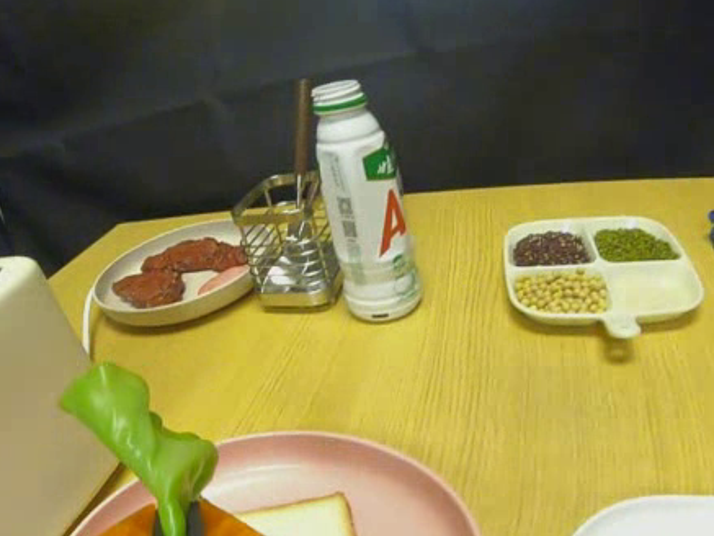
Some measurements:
Prompt: I want to know how far the white bottle at pixel 363,200 is from the camera.
Response: around 376 millimeters

Prompt: Check if the light wooden table at pixel 592,407 is closer to camera than the spot at pixel 23,509. Answer yes or no.
Response: no

Prompt: Out of the spot at pixel 0,198 and the spot at pixel 455,272, which one is the farther away?
Response: the spot at pixel 0,198

Prompt: Tell me how far into the scene the spot at pixel 458,172 sits, measured from the camera.
Response: around 716 millimeters

Prompt: Taking depth into account, what's the distance between the light wooden table at pixel 592,407 and the white bottle at pixel 363,200?
Response: around 220 millimeters

Prompt: How far off is the spot at pixel 118,281 from whoever took this picture?
Response: around 533 millimeters

Prompt: What depth does the camera see the spot at pixel 468,206 at?
Response: around 613 millimeters

